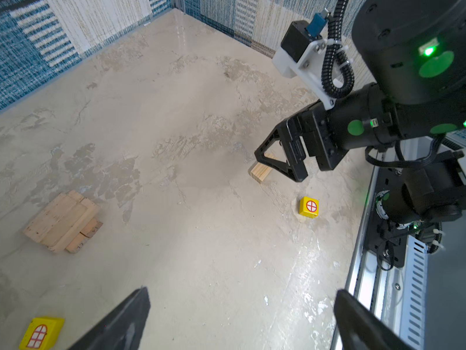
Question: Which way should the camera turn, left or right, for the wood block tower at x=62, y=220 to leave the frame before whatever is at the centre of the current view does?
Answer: right

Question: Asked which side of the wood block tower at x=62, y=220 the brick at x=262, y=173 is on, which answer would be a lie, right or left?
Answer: left

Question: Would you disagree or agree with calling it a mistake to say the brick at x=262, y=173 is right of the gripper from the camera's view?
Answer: disagree

